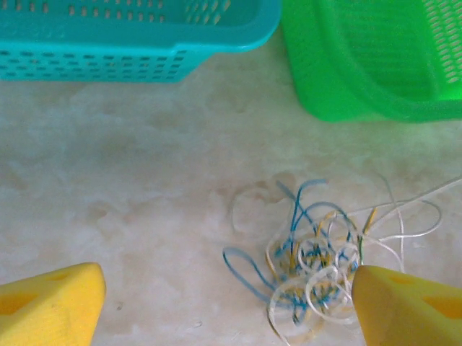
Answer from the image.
- the spot at pixel (x=299, y=66) vs the spot at pixel (x=177, y=328) closest: spot at pixel (x=177, y=328)
- lens-to-spot at pixel (x=169, y=297) distance (cm): 20.6
- the spot at pixel (x=321, y=208) depth estimate (cm): 26.0
- camera-to-spot at pixel (x=169, y=332) distance (cm): 20.1
